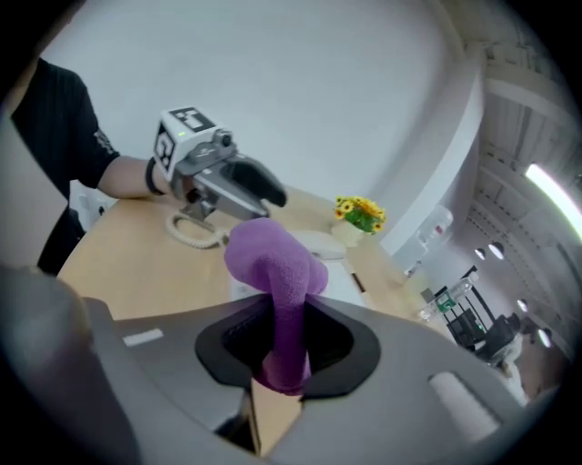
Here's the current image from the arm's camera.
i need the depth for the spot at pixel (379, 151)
~0.734 m

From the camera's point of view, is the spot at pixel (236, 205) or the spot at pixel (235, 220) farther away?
The spot at pixel (235, 220)

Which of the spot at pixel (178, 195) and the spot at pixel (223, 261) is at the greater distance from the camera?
The spot at pixel (223, 261)

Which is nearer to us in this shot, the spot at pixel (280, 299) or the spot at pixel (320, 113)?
The spot at pixel (280, 299)

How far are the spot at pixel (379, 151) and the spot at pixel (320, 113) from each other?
~0.478 m

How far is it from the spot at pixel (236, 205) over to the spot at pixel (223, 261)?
~0.116 m

